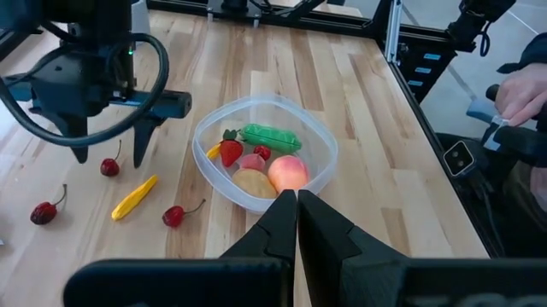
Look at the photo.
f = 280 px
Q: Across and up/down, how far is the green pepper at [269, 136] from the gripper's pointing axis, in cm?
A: Go 2.0 cm left and 5.1 cm down.
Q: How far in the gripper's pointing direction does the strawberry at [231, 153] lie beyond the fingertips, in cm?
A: I'd say 24.7 cm.
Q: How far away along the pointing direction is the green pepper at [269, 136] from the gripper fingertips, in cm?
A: About 28.0 cm along the axis.
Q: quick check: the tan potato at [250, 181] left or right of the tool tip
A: I'd say left.
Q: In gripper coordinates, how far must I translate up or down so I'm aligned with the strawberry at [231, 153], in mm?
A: The up/down offset of the strawberry at [231, 153] from the tool axis, in gripper coordinates, is 65 mm down.
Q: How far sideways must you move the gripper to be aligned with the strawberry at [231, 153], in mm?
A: 69 mm left.
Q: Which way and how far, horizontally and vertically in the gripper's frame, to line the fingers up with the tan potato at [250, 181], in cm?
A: Move the gripper 4.0 cm left and 8.5 cm down.
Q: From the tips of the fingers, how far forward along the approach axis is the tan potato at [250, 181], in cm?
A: 20.3 cm in the pointing direction.
